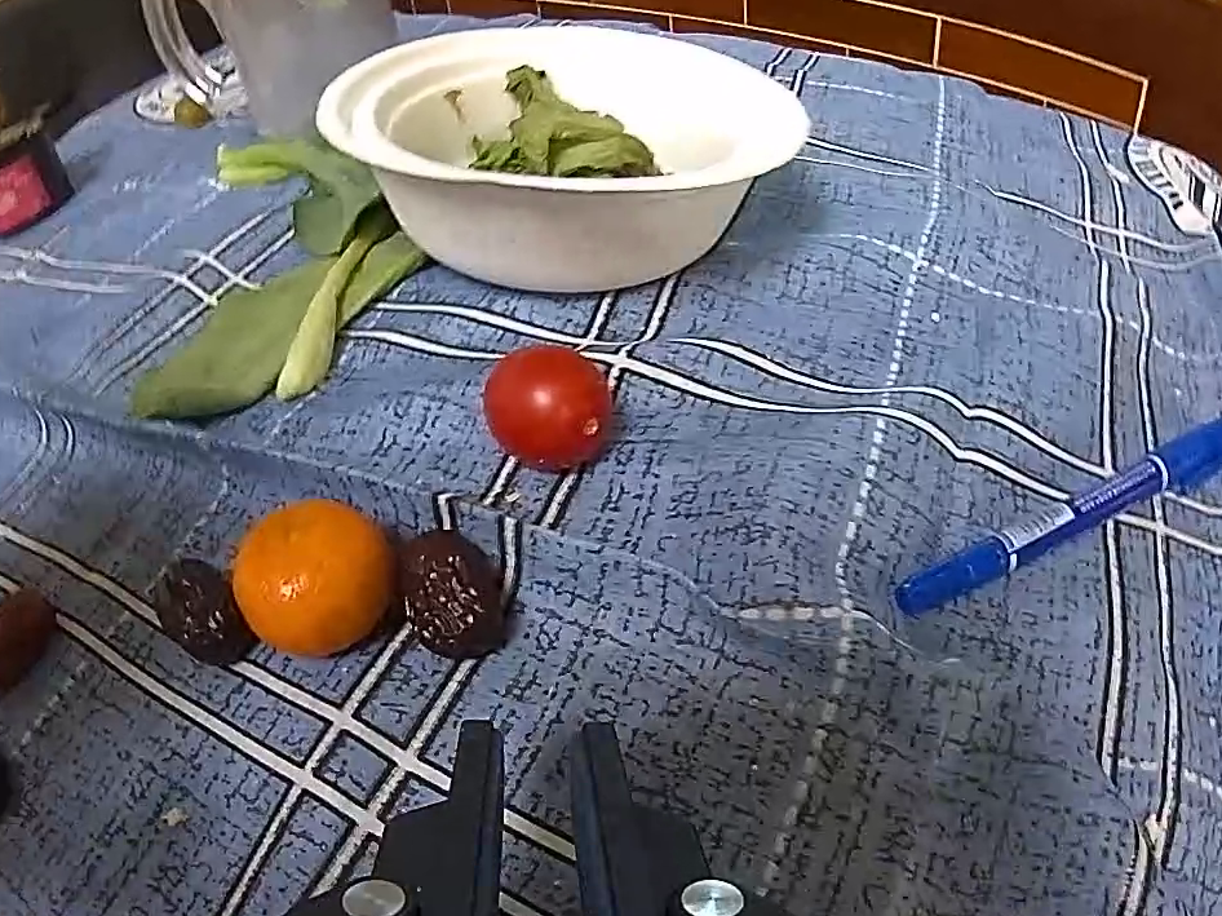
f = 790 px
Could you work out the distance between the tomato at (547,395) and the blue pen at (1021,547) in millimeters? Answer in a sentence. The segment joining the tomato at (547,395) and the blue pen at (1021,547) has a length of 115 mm.
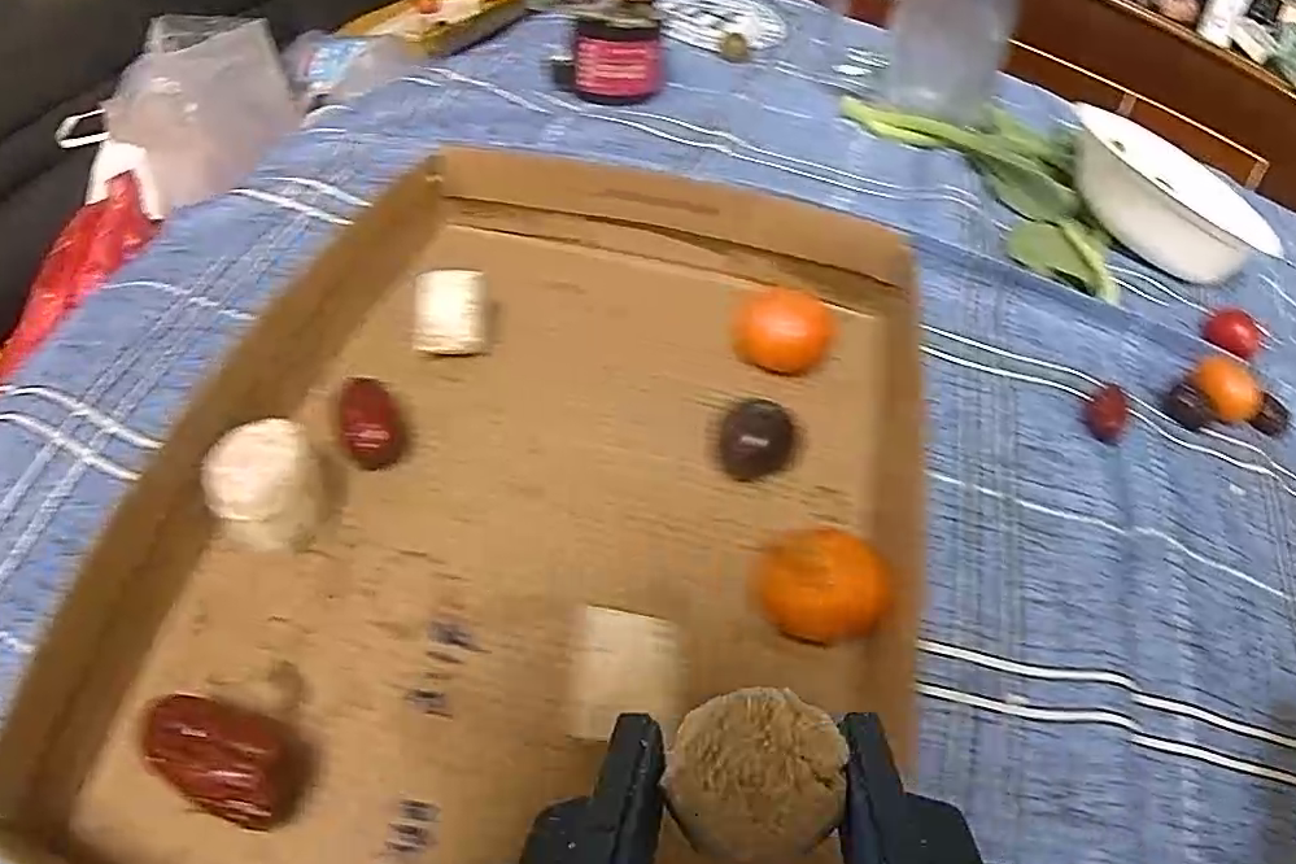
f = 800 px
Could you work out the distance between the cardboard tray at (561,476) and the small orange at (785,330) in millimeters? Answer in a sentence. The segment joining the cardboard tray at (561,476) and the small orange at (785,330) has a length of 94 mm.
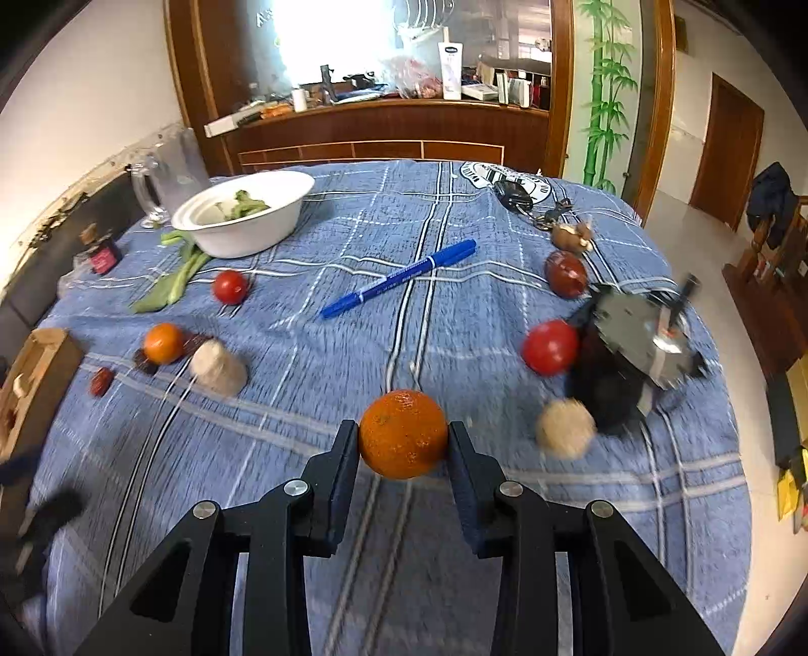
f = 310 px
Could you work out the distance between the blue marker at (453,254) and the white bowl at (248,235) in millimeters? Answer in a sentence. The segment joining the blue marker at (453,254) and the white bowl at (248,235) has a length of 181 mm.
